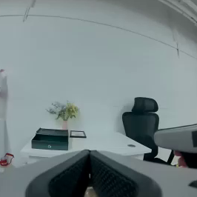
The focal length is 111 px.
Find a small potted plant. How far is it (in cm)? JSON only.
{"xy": [63, 110], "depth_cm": 102.9}
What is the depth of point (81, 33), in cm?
127.5
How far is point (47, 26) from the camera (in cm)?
120.6
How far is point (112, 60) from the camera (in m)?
1.331
